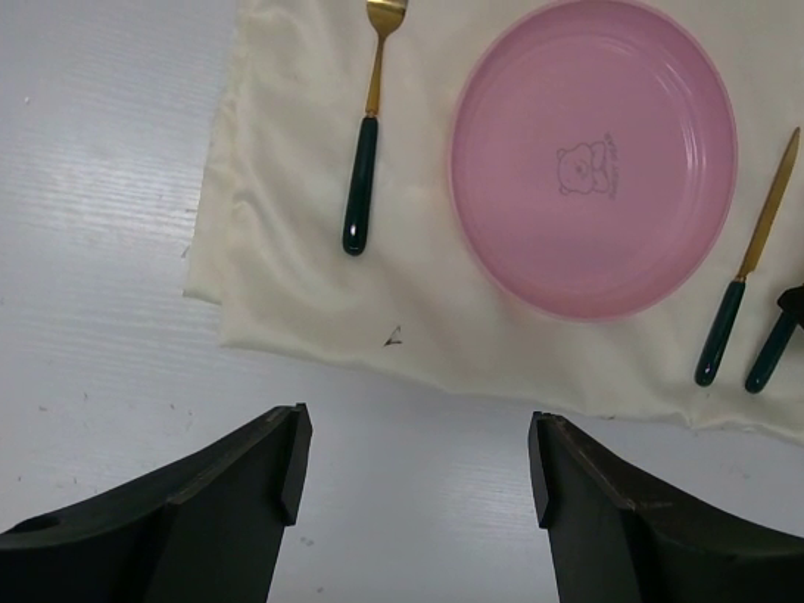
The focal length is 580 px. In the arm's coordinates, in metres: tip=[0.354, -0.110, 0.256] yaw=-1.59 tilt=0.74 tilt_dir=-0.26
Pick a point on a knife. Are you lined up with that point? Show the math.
Knife: at (748, 260)
Spot straight below the gripper: (354, 327)
Error right in the image ≈ 0.289 m
Error up in the image ≈ 0.045 m
Image right, in the arm's axes = (cos(yaw), sin(yaw)) = (cos(-1.59), sin(-1.59)) = (-0.019, -1.000)
Image up, in the arm's axes = (-sin(yaw), cos(yaw)) = (1.000, -0.019)
Move = error right × image right + error up × image up = 0.289 × (-0.019, -1.000) + 0.045 × (1.000, -0.019) = (0.040, -0.290) m
New position = tip + move = (0.354, -0.110) + (0.040, -0.290) = (0.394, -0.400) m
Distance to move = √(0.040² + (-0.290)²) = 0.293 m
Lined up (within 0.02 m)? 0.293 ≥ 0.02, so no
